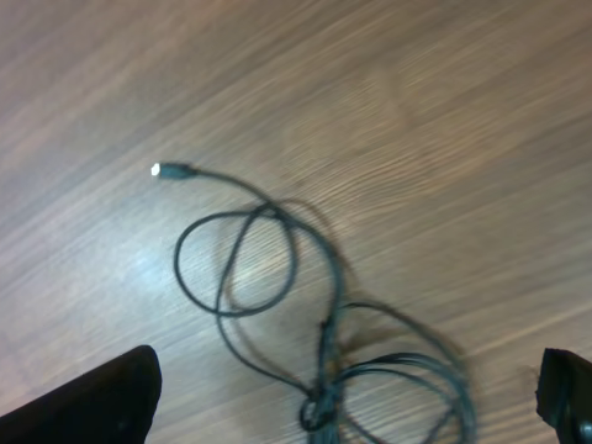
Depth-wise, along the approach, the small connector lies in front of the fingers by 0.248 meters.
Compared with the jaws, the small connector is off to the left.
